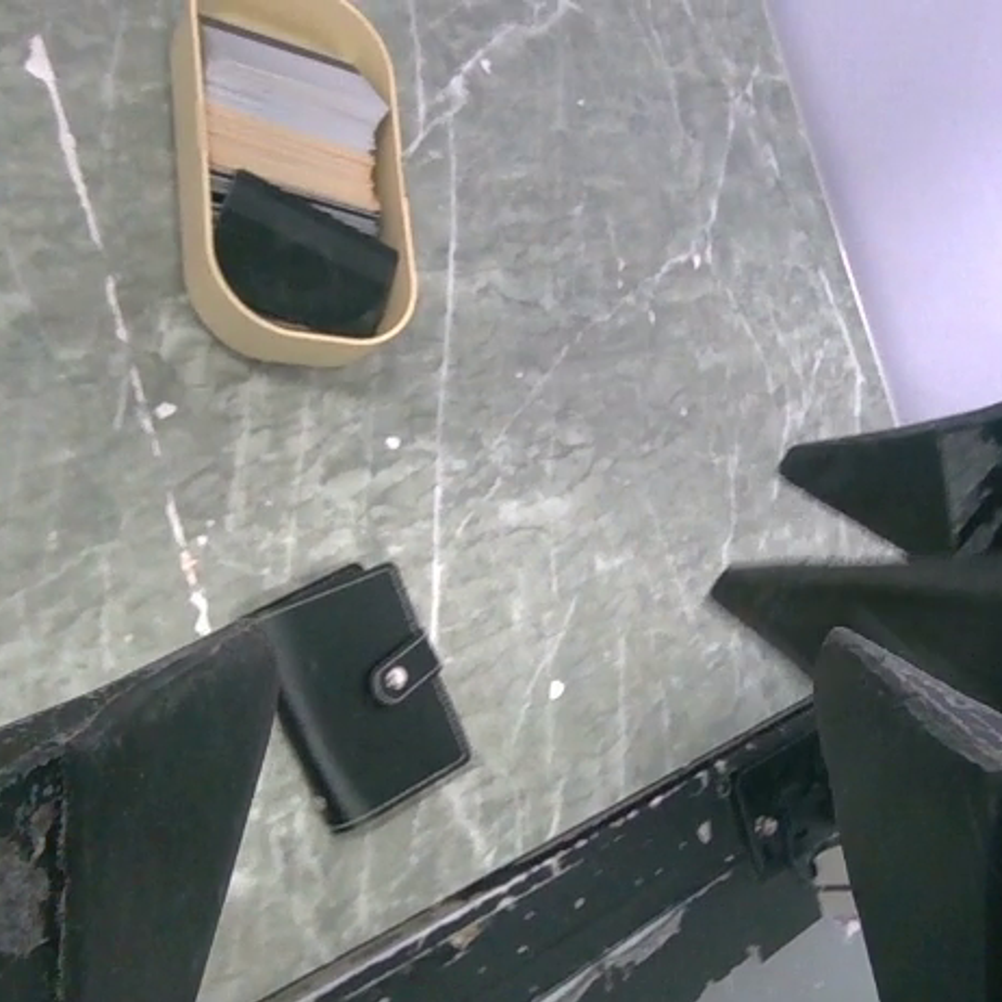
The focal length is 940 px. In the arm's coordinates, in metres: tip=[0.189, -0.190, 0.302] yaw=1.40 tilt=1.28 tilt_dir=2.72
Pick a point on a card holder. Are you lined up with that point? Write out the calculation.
Card holder: pixel (369, 721)
Going straight down, the gripper lands at: (88, 734)
Gap right in the picture ≈ 0.113 m
Gap up in the picture ≈ 0.012 m
Picture right, in the arm's axes = (cos(yaw), sin(yaw)) = (cos(1.40), sin(1.40)) = (0.170, 0.985)
Picture up, in the arm's axes = (-sin(yaw), cos(yaw)) = (-0.985, 0.170)
Move = gap right × picture right + gap up × picture up = 0.113 × (0.170, 0.985) + 0.012 × (-0.985, 0.170) = (0.007, 0.113) m
Goal = tip + move = (0.189, -0.190) + (0.007, 0.113) = (0.196, -0.077) m
Distance to move = √(0.007² + 0.113²) = 0.113 m
Lined up (within 0.02 m)? 0.113 ≥ 0.02, so no
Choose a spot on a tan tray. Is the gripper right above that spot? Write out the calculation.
Tan tray: pixel (254, 335)
Going straight down, the gripper lands at: (88, 734)
Gap right in the picture ≈ 0.035 m
Gap up in the picture ≈ 0.177 m
Picture right, in the arm's axes = (cos(yaw), sin(yaw)) = (cos(1.40), sin(1.40)) = (0.170, 0.985)
Picture up, in the arm's axes = (-sin(yaw), cos(yaw)) = (-0.985, 0.170)
Move = gap right × picture right + gap up × picture up = 0.035 × (0.170, 0.985) + 0.177 × (-0.985, 0.170) = (-0.168, 0.065) m
Goal = tip + move = (0.189, -0.190) + (-0.168, 0.065) = (0.021, -0.125) m
Distance to move = √((-0.168)² + 0.065²) = 0.180 m
Lined up (within 0.02 m)? 0.180 ≥ 0.02, so no
